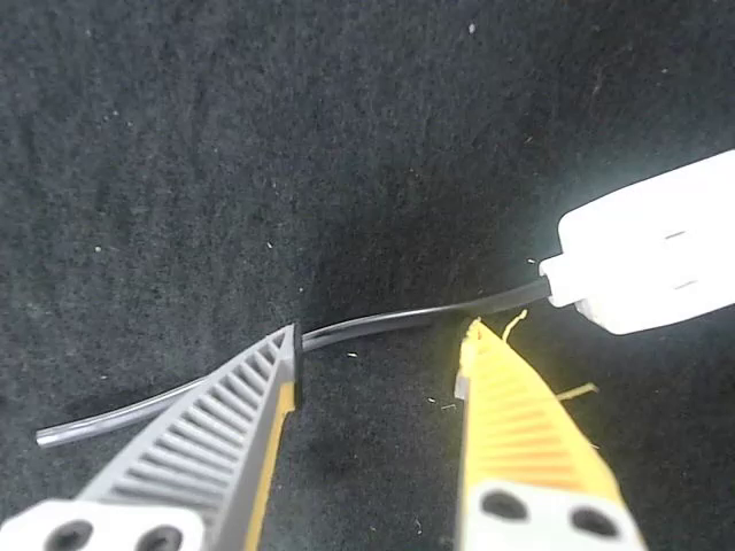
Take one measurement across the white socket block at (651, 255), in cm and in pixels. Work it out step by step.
Actual size ≈ 3.2 cm
Opposite edges: (628, 186), (674, 323)
Size in pixels = √((674 - 628)² + (323 - 186)²) = 145 px
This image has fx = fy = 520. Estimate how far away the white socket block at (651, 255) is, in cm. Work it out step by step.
Depth = focal length · actual size / size in pixels = 520 · 3.2 / 145 = 11.5 cm
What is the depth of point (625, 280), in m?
0.117
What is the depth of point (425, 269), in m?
0.132
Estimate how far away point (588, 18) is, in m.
0.119
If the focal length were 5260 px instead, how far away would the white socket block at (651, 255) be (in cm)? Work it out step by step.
Depth = focal length · actual size / size in pixels = 5260 · 3.2 / 145 = 116.1 cm
